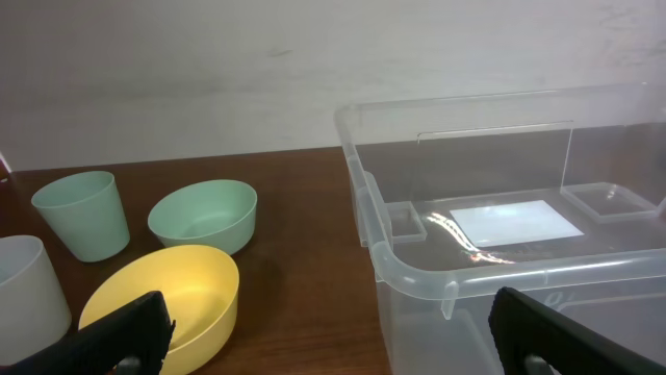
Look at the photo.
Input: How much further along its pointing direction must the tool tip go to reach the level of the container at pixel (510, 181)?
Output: That'd be 0.325 m.
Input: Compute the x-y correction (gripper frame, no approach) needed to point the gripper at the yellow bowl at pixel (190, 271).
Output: Move 0.134 m left and 0.137 m down.
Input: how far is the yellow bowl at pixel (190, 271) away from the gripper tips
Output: The gap is 0.263 m.
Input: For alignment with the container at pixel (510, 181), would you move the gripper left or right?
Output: The answer is right.
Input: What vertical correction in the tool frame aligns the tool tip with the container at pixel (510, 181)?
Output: It's 0.112 m down in the gripper's frame.
